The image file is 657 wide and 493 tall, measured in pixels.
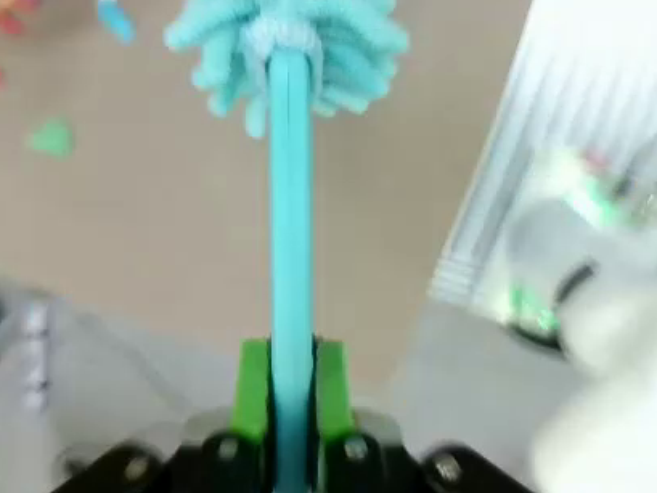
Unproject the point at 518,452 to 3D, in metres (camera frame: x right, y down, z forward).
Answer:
(0.614, 0.663, 1.740)

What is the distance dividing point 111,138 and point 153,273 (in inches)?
6.08

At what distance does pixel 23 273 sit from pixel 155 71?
301 millimetres

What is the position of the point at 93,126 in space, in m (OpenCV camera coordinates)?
(-0.241, -0.123, 0.559)

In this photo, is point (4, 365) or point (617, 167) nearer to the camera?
point (617, 167)

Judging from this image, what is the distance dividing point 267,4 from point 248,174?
17.72 inches

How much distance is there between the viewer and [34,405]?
74.27 inches

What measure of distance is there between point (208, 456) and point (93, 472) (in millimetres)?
22

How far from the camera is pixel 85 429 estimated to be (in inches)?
74.84

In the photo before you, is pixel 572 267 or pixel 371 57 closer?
pixel 371 57

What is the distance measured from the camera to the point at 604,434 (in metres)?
0.40

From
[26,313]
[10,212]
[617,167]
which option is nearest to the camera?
[10,212]

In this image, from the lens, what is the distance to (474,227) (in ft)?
2.38

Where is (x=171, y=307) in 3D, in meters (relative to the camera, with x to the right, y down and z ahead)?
(-0.175, 0.069, 0.634)

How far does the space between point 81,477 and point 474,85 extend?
1.652 ft

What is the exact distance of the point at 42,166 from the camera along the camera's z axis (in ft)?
1.90

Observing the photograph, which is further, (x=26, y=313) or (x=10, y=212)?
(x=26, y=313)

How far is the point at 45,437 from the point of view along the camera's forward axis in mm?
1950

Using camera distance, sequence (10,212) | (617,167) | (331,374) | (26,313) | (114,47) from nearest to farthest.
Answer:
(331,374) → (114,47) → (10,212) → (617,167) → (26,313)

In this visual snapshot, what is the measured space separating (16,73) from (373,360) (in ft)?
1.65

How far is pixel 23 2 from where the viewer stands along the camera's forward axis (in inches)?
20.11

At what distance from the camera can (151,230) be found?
598 mm

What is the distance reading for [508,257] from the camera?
0.72 m
